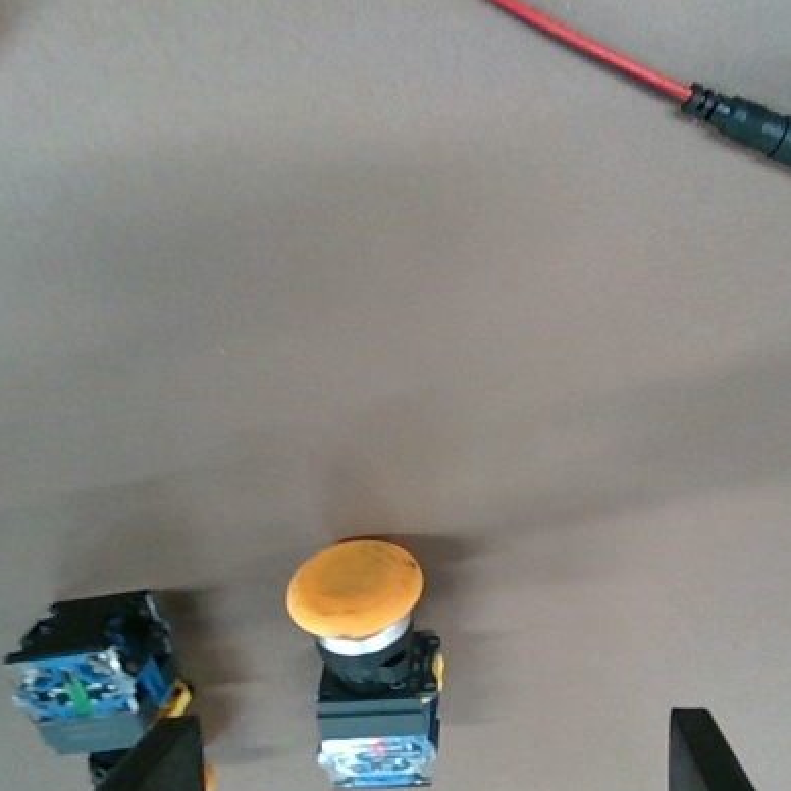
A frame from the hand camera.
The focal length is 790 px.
The yellow cap measures 3.9 cm across.
